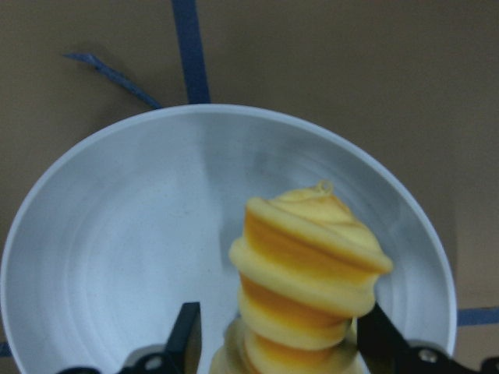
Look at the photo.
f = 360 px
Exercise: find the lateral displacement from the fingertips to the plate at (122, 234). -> Left 7 cm
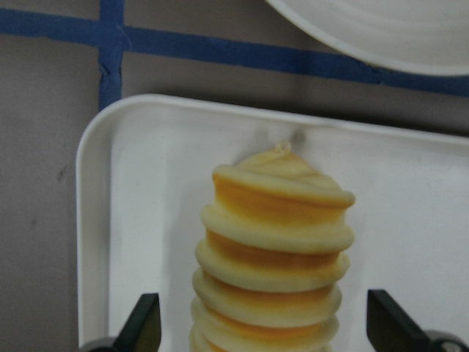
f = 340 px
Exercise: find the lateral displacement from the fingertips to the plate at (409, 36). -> Right 5 cm
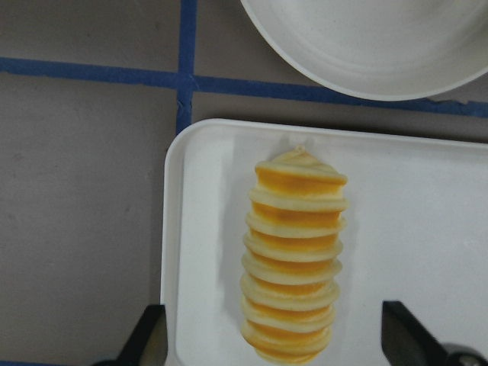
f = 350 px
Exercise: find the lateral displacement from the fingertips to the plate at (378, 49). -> Right 7 cm
